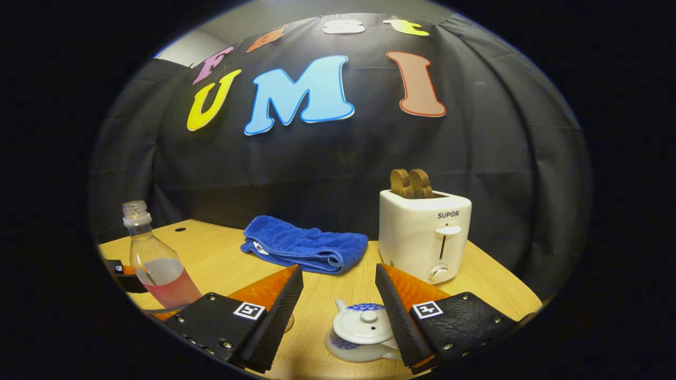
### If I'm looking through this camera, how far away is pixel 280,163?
43.9 cm.

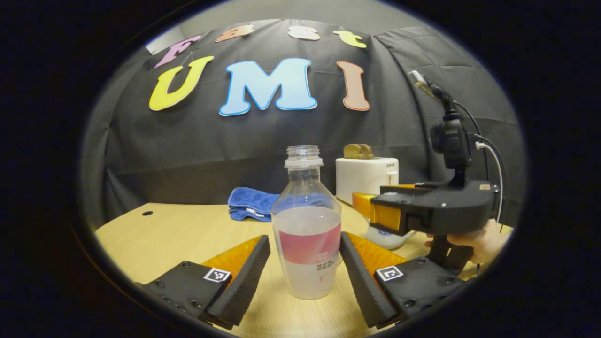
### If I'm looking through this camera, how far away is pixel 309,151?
12.3 cm.

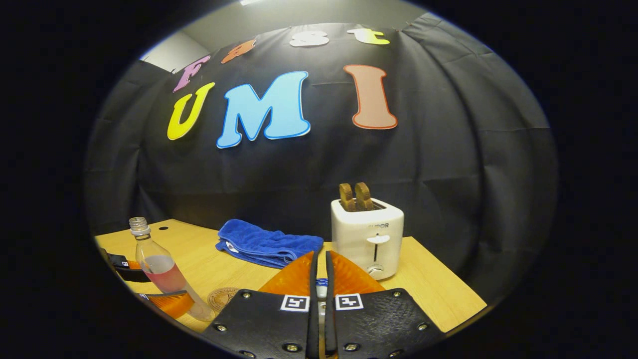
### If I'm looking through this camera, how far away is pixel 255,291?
6.3 cm.

